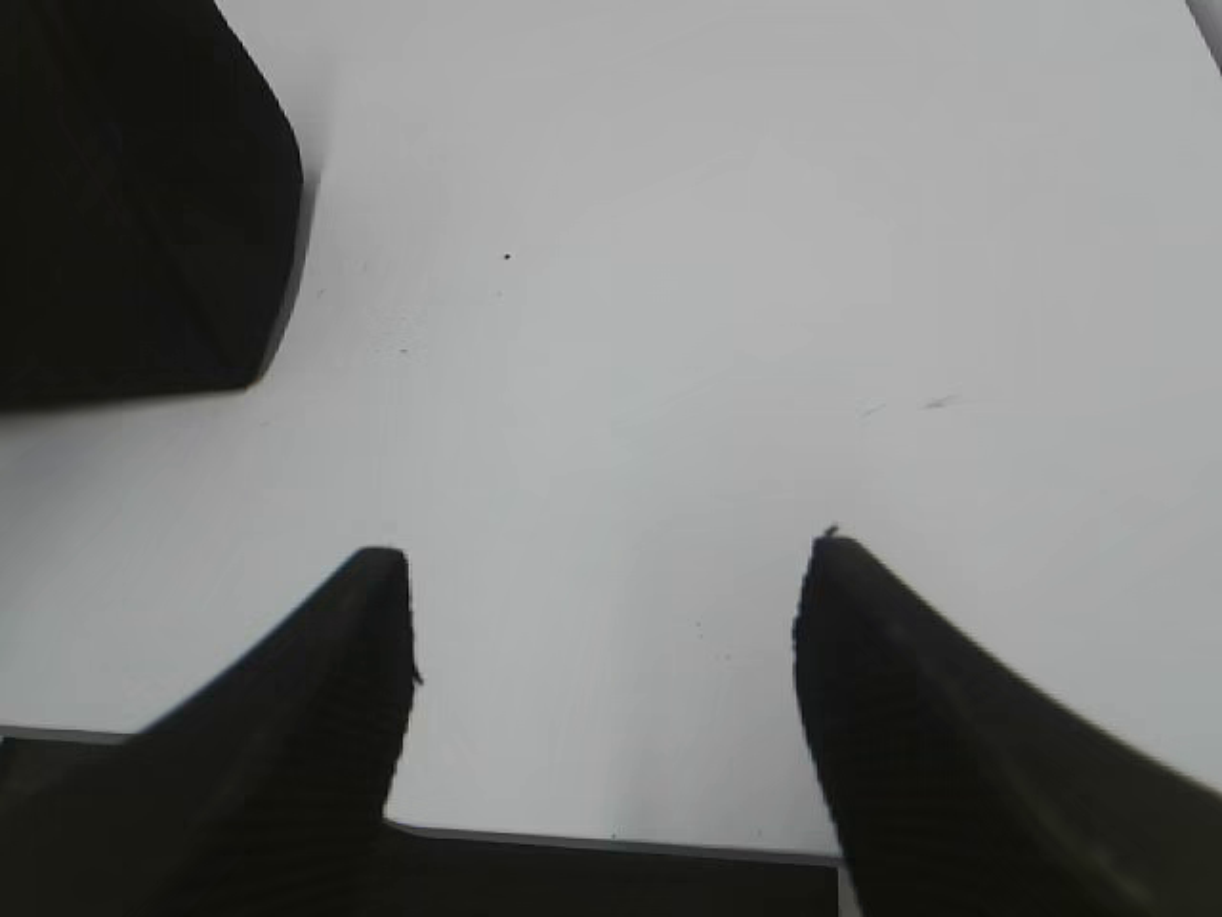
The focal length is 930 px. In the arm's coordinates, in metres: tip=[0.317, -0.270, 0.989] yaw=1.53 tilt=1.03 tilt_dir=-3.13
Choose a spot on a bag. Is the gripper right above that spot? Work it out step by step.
Bag: at (134, 213)
Spot straight below the gripper: (654, 888)
Offset right in the picture ≈ -0.181 m
Offset up in the picture ≈ 0.221 m
Picture right, in the arm's axes = (cos(yaw), sin(yaw)) = (cos(1.53), sin(1.53)) = (0.041, 0.999)
Picture up, in the arm's axes = (-sin(yaw), cos(yaw)) = (-0.999, 0.041)
Move = offset right × picture right + offset up × picture up = -0.181 × (0.041, 0.999) + 0.221 × (-0.999, 0.041) = (-0.228, -0.172) m
Target = tip + move = (0.317, -0.270) + (-0.228, -0.172) = (0.089, -0.442) m
Length of the move = √((-0.228)² + (-0.172)²) = 0.286 m
Lined up (within 0.02 m)? 0.286 ≥ 0.02, so no
